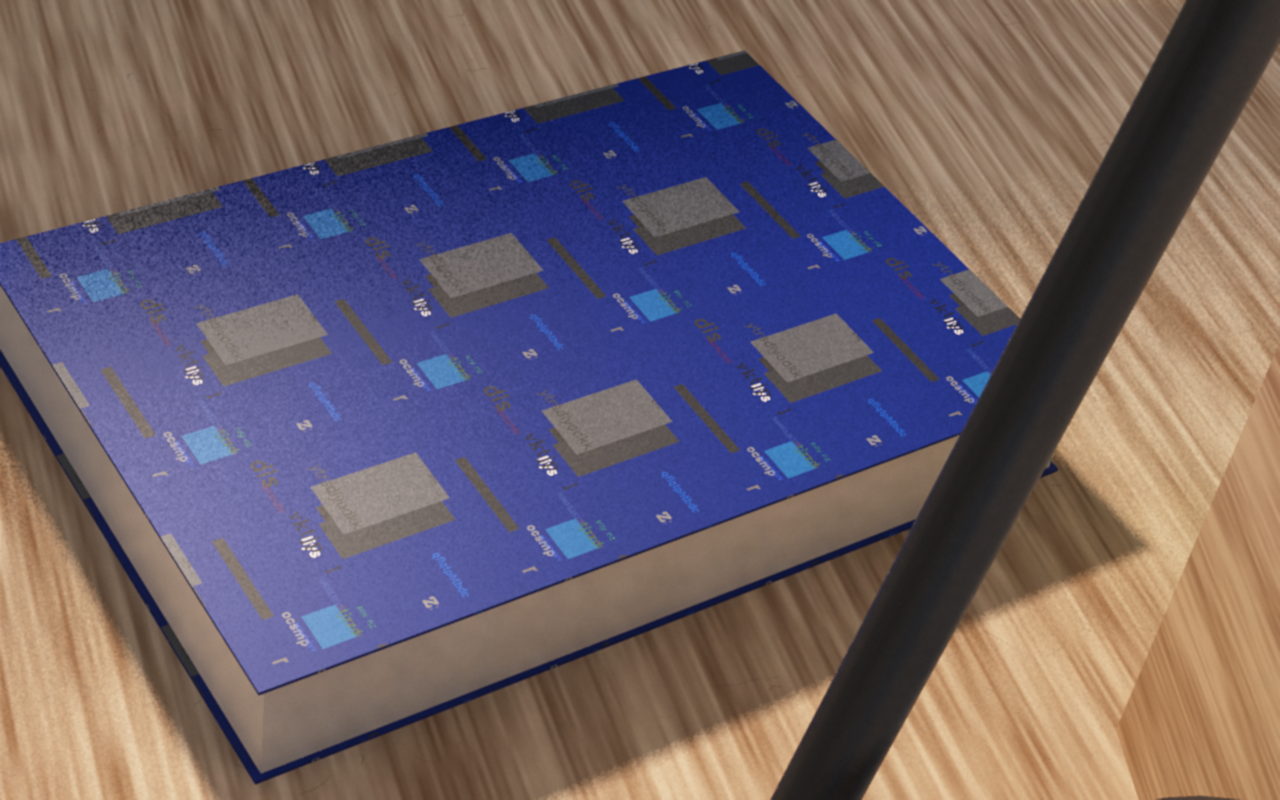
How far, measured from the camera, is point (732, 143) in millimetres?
638

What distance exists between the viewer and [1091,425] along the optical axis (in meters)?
0.620

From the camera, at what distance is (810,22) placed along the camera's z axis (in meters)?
0.742

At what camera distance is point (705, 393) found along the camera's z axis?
56.3cm

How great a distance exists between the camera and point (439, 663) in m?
0.511

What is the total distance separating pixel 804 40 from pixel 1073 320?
45.0cm

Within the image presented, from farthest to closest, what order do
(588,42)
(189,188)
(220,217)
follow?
(588,42) → (189,188) → (220,217)

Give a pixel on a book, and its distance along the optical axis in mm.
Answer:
(494,393), 554 mm

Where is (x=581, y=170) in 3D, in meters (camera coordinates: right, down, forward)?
(-0.015, -0.060, 0.621)

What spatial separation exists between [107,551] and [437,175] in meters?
0.135

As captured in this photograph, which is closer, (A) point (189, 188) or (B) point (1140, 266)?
(B) point (1140, 266)

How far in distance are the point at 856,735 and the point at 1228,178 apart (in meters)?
0.416

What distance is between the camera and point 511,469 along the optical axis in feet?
1.758

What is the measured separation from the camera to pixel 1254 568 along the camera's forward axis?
0.472 metres

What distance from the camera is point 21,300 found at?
555 mm

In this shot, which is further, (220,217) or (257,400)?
(220,217)

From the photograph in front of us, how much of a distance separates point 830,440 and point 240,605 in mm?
146

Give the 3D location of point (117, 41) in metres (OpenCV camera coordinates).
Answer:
(-0.151, -0.104, 0.686)
